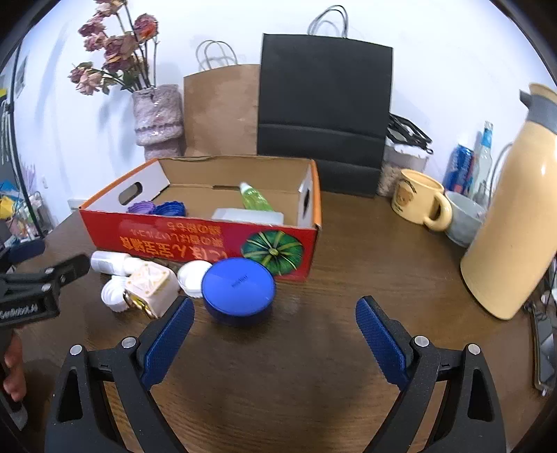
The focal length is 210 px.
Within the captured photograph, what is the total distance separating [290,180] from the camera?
386 mm

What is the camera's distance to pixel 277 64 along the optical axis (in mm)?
304

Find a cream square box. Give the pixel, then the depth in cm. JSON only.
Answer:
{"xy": [150, 284], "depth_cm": 16.8}

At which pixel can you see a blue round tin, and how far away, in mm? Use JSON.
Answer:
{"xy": [238, 289], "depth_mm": 176}

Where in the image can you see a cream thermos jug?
[515,216]

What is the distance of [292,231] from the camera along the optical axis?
18.3cm

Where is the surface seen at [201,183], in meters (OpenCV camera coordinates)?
(-0.152, -0.108, 0.413)

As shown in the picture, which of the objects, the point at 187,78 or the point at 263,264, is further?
the point at 187,78

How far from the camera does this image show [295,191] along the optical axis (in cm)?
39.8

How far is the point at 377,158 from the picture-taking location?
0.36 m

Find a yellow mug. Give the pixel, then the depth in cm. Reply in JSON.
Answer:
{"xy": [418, 200], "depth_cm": 31.4}

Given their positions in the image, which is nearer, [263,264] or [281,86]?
[263,264]

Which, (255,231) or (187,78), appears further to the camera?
(187,78)

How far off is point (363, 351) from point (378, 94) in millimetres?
401

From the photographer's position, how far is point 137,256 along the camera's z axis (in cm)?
23.9

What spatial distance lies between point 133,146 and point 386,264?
0.76 meters

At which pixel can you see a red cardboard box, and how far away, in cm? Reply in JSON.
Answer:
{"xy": [195, 240], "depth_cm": 20.4}

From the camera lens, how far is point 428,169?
451mm

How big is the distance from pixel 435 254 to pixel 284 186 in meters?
0.29

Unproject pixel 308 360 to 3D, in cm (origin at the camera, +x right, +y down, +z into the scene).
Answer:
(2.7, 10.1, 15.2)

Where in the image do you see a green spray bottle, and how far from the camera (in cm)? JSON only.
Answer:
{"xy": [256, 199], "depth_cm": 31.0}

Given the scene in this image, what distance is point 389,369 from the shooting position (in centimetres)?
6.5

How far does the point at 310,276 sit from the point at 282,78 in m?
0.35
